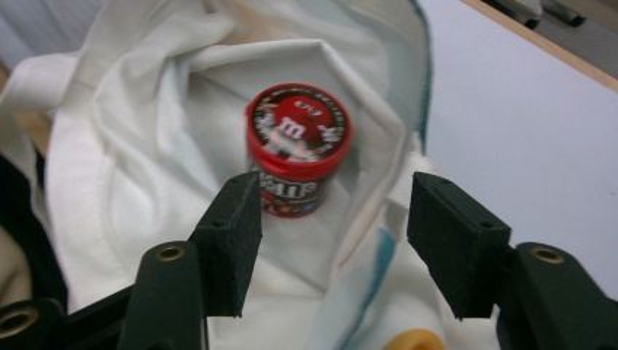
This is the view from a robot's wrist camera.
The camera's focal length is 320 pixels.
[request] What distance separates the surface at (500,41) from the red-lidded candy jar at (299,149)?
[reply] ~37.7 cm
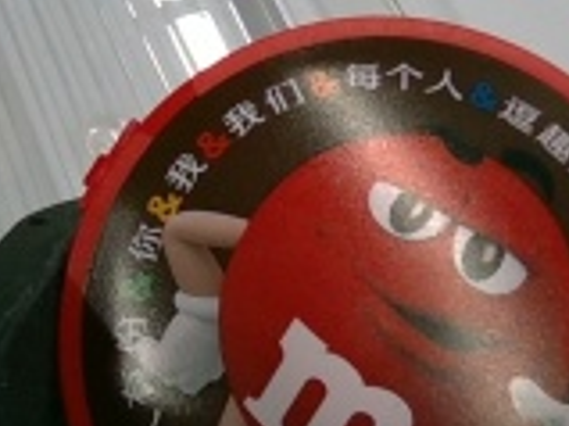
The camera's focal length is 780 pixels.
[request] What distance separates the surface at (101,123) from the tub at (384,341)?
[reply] ~20.9 cm
